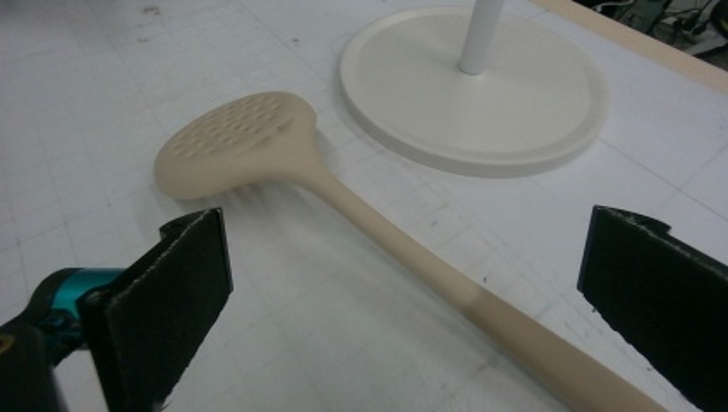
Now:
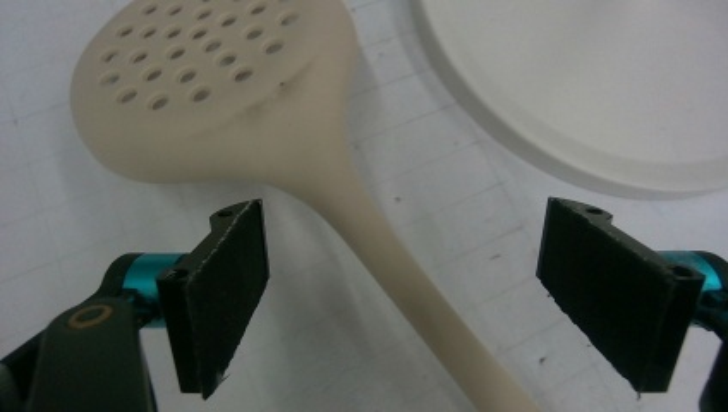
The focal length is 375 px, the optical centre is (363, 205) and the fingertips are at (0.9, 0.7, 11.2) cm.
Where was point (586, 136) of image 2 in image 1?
[468, 146]
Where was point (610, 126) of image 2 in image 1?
[482, 138]
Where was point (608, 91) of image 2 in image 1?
[476, 122]
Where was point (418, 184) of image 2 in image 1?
[373, 193]
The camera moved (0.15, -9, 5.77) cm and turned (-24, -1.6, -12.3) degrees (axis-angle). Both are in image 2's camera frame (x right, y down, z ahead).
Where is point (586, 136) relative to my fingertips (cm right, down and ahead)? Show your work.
Match in image 1: (468, 146)
Lens distortion: small
With the camera's turn undone = (468, 146) rotated by (24, 1.6, 12.3) degrees = (528, -6)
Parallax in y = -6 - 136 = -142 px
Pixels from centre = -6 - 205 = -211 px
Depth = (focal length × move down - pixels from centre × move ahead) / parallax = (375 × (-9) - (-211) × 5.77) / (-142) = (-3375 - (-1217.47)) / (-142) = -2157.53 / (-142) = 15.2 cm
Right of the camera = (x - centre x) × depth / focal length = (586 - 363) × 15.2 / 375 = 9.0 cm
Down from the camera = (y - centre y) × depth / focal length = (136 - 205) × 15.2 / 375 = -2.8 cm
From the fingertips = (right, down, depth) - fingertips = (9.0, -2.8, 15.2) - (0.9, 0.7, 11.2) = (8.1, -3.5, 4.0) cm
Between the fingers? no
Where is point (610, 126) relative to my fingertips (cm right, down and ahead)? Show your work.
Match in image 1: (482, 138)
Lens distortion: small
With the camera's turn undone = (482, 138) rotated by (24, 1.6, 12.3) degrees = (548, -13)
Parallax in y = -13 - 126 = -139 px
Pixels from centre = -13 - 205 = -218 px
Depth = (focal length × move down - pixels from centre × move ahead) / parallax = (375 × (-9) - (-218) × 5.77) / (-139) = (-3375 - (-1257.86)) / (-139) = -2117.14 / (-139) = 15.2 cm
Right of the camera = (x - centre x) × depth / focal length = (610 - 363) × 15.2 / 375 = 10.0 cm
Down from the camera = (y - centre y) × depth / focal length = (126 - 205) × 15.2 / 375 = -3.2 cm
From the fingertips = (right, down, depth) - fingertips = (10.0, -3.2, 15.2) - (0.9, 0.7, 11.2) = (9.1, -3.9, 4.0) cm
Between the fingers? no
